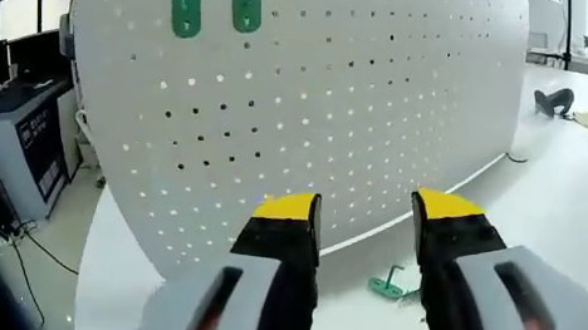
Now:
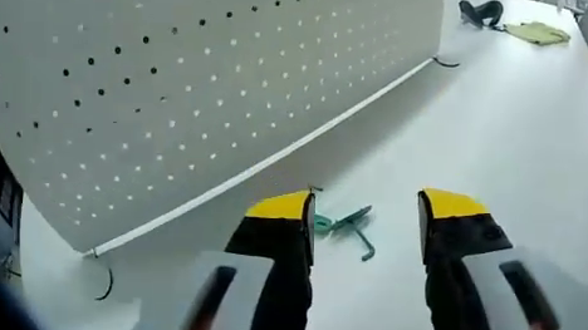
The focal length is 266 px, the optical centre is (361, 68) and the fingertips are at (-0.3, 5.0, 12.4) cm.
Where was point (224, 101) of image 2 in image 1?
[314, 183]
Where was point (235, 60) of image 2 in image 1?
[329, 153]
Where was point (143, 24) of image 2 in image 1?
[255, 119]
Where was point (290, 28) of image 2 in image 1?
[380, 129]
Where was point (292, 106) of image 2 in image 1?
[372, 191]
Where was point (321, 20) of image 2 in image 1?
[405, 120]
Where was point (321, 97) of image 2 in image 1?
[397, 186]
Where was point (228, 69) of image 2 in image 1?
[321, 159]
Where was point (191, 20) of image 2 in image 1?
[296, 120]
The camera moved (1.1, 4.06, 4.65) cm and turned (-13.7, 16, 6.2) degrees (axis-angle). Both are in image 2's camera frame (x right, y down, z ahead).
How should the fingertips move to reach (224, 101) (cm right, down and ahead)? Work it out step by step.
Same point in image 1: (314, 183)
Lens distortion: too large to triangulate
Depth: about 22.5 cm
Right of the camera: about -12.8 cm
Down from the camera: about 3.1 cm
From the fingertips = (right, down, depth) - fingertips = (-12.8, 3.1, 22.5) - (-0.3, 5.0, 12.4) = (-12.5, -1.9, 10.1) cm
If I closed now, would that point be between the fingertips? no
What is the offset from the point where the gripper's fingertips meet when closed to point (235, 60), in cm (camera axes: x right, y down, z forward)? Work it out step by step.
Same point in image 1: (329, 153)
Lens distortion: too large to triangulate
Depth: about 22.5 cm
Right of the camera: about -11.5 cm
Down from the camera: about -0.7 cm
From the fingertips = (right, down, depth) - fingertips = (-11.5, -0.7, 22.5) - (-0.3, 5.0, 12.4) = (-11.2, -5.7, 10.1) cm
If I closed now, would that point be between the fingertips? no
